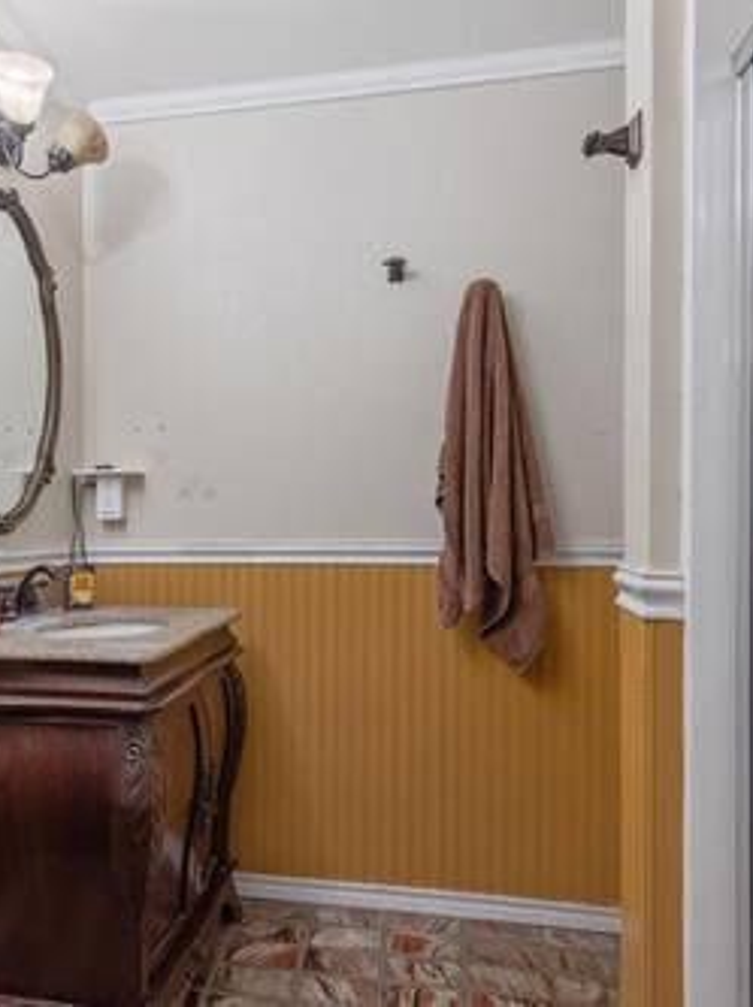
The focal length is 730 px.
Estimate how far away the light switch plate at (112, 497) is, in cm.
228.5
